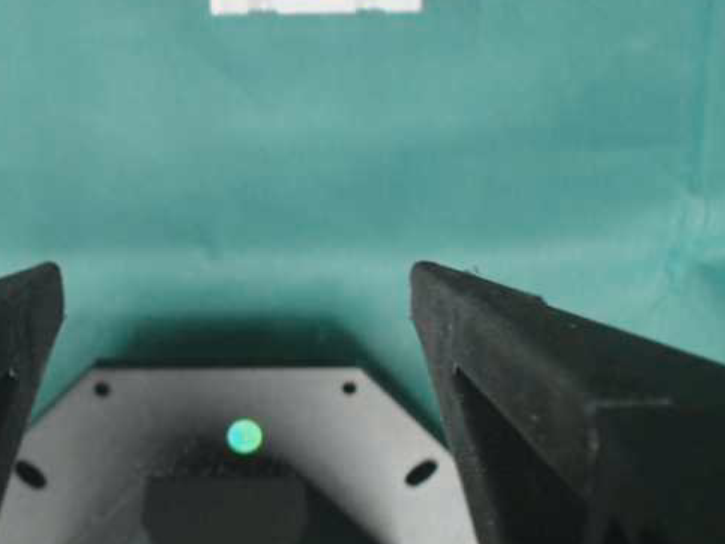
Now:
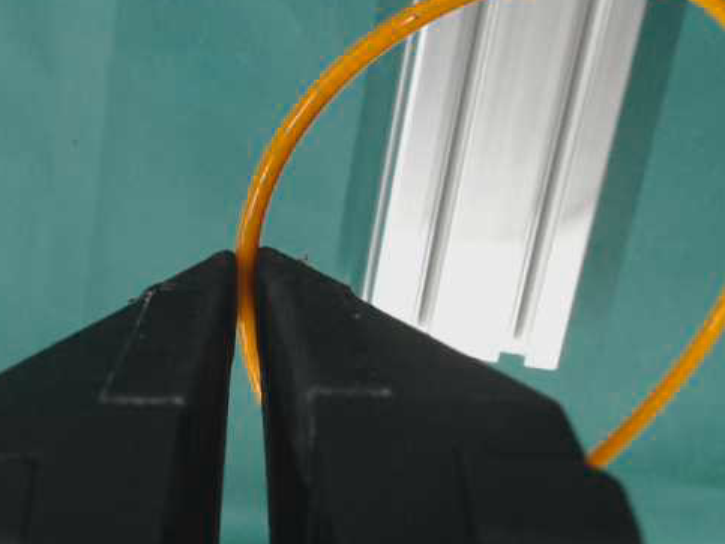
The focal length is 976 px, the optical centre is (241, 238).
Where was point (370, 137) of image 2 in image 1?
out of view
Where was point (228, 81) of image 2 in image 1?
out of view
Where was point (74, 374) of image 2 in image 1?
on the gripper
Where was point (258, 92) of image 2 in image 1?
out of view
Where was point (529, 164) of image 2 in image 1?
out of view
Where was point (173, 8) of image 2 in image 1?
out of view
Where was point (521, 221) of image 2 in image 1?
out of view
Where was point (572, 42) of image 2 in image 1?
out of view
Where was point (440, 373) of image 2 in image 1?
on the gripper
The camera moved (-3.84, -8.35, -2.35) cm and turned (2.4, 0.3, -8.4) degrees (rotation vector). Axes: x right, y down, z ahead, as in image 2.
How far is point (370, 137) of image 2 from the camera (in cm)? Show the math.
Same point in image 1: out of view, so can't triangulate
Depth by eye ~ 31.0 cm
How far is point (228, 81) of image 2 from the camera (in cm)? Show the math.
Same point in image 1: out of view, so can't triangulate
Depth by eye ~ 30.5 cm
